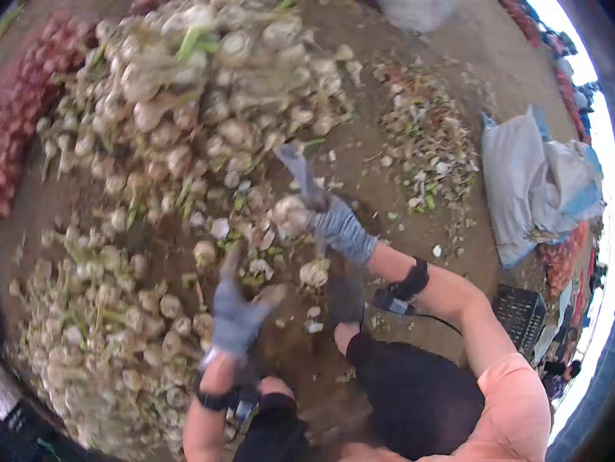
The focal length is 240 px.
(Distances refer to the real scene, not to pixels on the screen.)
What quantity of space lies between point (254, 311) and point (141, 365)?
359 millimetres

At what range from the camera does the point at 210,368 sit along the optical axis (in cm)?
25.6

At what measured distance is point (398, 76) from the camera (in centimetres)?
51.2

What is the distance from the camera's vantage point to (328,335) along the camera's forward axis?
1.738 feet

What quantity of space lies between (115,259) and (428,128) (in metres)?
0.813

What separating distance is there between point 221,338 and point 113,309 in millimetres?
290

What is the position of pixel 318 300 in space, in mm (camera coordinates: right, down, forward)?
(28, 160, 534)

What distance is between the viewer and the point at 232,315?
0.280 meters

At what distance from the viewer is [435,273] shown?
313 millimetres

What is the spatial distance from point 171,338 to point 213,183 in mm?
337

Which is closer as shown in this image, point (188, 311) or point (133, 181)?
point (133, 181)

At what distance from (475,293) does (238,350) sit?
361 millimetres

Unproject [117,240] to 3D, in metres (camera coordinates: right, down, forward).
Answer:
(-0.472, 0.022, 0.447)

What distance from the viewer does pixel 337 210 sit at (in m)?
0.335

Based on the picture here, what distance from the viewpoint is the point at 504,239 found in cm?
63.8

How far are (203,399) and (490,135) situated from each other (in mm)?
1075

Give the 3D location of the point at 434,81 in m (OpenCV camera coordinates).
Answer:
(0.400, -0.454, 0.537)

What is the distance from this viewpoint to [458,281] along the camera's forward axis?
0.302 m

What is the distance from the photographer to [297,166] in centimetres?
31.3
